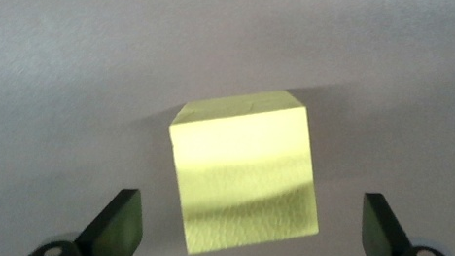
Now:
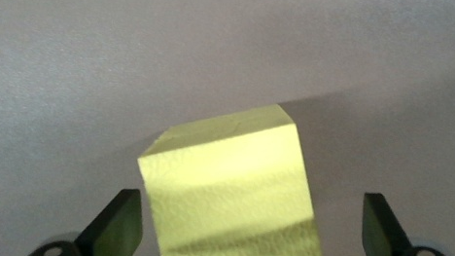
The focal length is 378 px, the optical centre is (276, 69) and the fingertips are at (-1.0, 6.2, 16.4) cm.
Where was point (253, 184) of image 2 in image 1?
[264, 156]
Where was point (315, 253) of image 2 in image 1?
[312, 217]
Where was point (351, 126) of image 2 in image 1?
[348, 115]
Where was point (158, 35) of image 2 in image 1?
[185, 19]
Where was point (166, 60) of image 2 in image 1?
[190, 42]
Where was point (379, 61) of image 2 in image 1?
[378, 61]
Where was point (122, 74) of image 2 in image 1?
[149, 51]
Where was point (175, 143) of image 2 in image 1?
[198, 116]
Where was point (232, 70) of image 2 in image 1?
[248, 56]
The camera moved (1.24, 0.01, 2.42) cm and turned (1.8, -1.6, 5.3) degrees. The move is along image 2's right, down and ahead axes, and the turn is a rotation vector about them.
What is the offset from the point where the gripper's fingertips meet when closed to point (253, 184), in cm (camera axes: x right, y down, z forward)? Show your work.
Same point in image 1: (264, 156)
Lens distortion: small
With the camera's turn undone = (264, 156) rotated by (-1.8, 1.6, -5.3) degrees = (283, 169)
Disparity in x = 283 - 253 = 30 px
Pixels from centre = 283 - 276 = 7 px
Depth = (focal length * move right - pixels from centre * move ahead) / disparity = (378 * 1.24 - 7 * 2.42) / 30 = (468.72 - 16.94) / 30 = 451.78 / 30 = 15.1 cm
Right of the camera = (x - centre x) * depth / focal length = (253 - 276) * 15.1 / 378 = -0.9 cm
Down from the camera = (y - centre y) * depth / focal length = (184 - 69) * 15.1 / 378 = 4.6 cm
Offset = (right, down, depth) - fingertips = (-0.9, 4.6, 15.1) - (-1.0, 6.2, 16.4) = (0.1, -1.6, -1.3) cm
Between the fingers? maybe
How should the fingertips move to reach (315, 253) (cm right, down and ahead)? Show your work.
Same point in image 1: (312, 217)
Lens distortion: small
With the camera's turn undone = (312, 217) rotated by (-1.8, 1.6, -5.3) degrees = (338, 227)
Disparity in y = 227 - 253 = -26 px
Pixels from centre = 227 - 69 = 158 px
Depth = (focal length * move down - pixels from centre * move ahead) / disparity = (378 * 0.01 - 158 * 2.42) / (-26) = (3.78 - 382.36) / (-26) = -378.58 / (-26) = 14.6 cm
Right of the camera = (x - centre x) * depth / focal length = (315 - 276) * 14.6 / 378 = 1.5 cm
Down from the camera = (y - centre y) * depth / focal length = (253 - 69) * 14.6 / 378 = 7.1 cm
Offset = (right, down, depth) - fingertips = (1.5, 7.1, 14.6) - (-1.0, 6.2, 16.4) = (2.5, 0.9, -1.8) cm
Between the fingers? maybe
